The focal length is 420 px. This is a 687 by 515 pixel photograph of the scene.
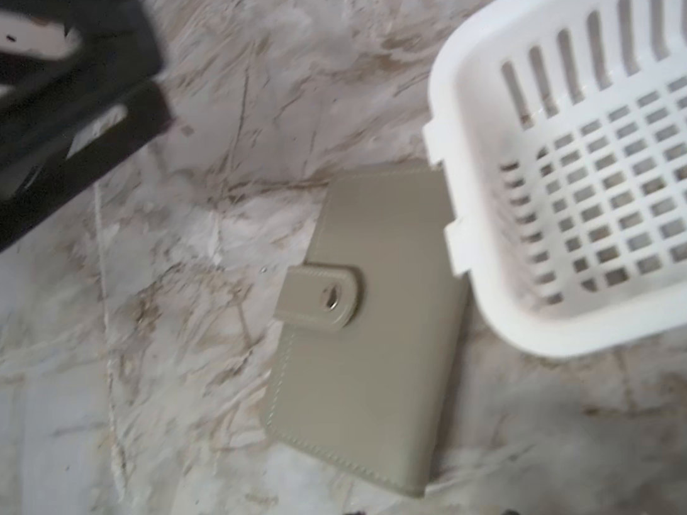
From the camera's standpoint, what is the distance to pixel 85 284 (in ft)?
1.045

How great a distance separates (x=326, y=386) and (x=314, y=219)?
0.081 m

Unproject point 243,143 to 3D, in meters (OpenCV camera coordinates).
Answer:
(-0.054, -0.060, 0.266)

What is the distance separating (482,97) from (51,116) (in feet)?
0.375

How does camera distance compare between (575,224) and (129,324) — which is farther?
(129,324)

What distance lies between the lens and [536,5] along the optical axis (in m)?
0.123

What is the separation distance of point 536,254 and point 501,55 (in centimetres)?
6.1

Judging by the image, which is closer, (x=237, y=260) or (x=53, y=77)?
(x=53, y=77)

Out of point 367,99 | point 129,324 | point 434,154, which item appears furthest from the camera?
point 129,324

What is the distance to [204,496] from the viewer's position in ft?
0.628

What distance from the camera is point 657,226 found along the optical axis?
0.370ft

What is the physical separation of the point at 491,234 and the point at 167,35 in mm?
354

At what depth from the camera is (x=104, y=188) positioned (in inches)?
13.76

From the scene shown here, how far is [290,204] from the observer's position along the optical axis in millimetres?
223

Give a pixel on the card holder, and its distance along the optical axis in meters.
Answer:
(378, 346), 0.146 meters

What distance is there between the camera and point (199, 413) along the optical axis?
211 mm

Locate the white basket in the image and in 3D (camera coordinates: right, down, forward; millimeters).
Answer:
(606,327), at (56, 14, 81)

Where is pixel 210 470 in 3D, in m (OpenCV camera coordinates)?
(-0.056, 0.088, 0.195)

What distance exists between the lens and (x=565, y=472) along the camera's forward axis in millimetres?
108
